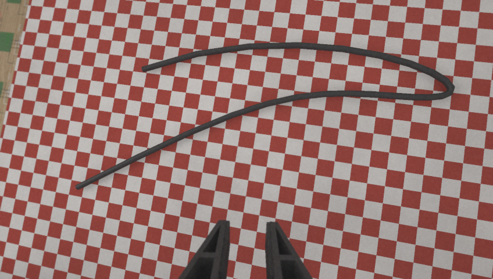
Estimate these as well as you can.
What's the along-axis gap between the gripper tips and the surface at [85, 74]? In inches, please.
4in
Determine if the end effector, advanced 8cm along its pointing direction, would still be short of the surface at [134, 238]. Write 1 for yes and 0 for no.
0
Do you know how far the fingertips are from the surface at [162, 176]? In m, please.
0.09m
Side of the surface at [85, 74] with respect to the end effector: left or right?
left
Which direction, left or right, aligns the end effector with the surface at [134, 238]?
left
